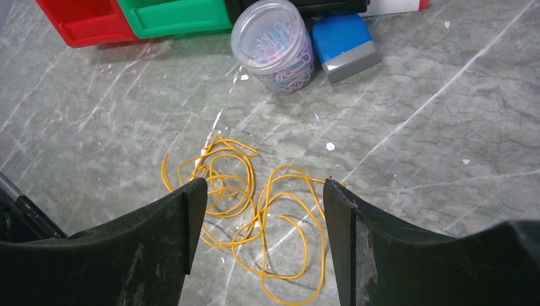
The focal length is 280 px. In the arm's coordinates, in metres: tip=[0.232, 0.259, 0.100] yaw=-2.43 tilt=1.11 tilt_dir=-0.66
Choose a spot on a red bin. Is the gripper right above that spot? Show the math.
Red bin: pixel (88, 21)
Where the gripper would land: (309, 194)
Offset right in the image ≈ -0.241 m
Offset up in the image ≈ 0.196 m
Image right, in the arm's axes = (cos(yaw), sin(yaw)) = (cos(-2.43), sin(-2.43)) = (-0.757, -0.653)
Image up, in the arm's axes = (-sin(yaw), cos(yaw)) = (0.653, -0.757)
Move = offset right × image right + offset up × image up = -0.241 × (-0.757, -0.653) + 0.196 × (0.653, -0.757) = (0.310, 0.009) m
New position = tip + move = (0.232, 0.259) + (0.310, 0.009) = (0.542, 0.268) m
Distance to move = √(0.310² + 0.009²) = 0.310 m
Lined up (within 0.02 m)? 0.310 ≥ 0.02, so no
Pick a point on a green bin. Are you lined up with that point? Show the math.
Green bin: pixel (158, 17)
Where the gripper would land: (309, 194)
Offset right in the image ≈ -0.141 m
Offset up in the image ≈ 0.177 m
Image right, in the arm's axes = (cos(yaw), sin(yaw)) = (cos(-2.43), sin(-2.43)) = (-0.757, -0.653)
Image up, in the arm's axes = (-sin(yaw), cos(yaw)) = (0.653, -0.757)
Move = offset right × image right + offset up × image up = -0.141 × (-0.757, -0.653) + 0.177 × (0.653, -0.757) = (0.222, -0.042) m
New position = tip + move = (0.232, 0.259) + (0.222, -0.042) = (0.454, 0.217) m
Distance to move = √(0.222² + (-0.042)²) = 0.226 m
Lined up (within 0.02 m)? 0.226 ≥ 0.02, so no
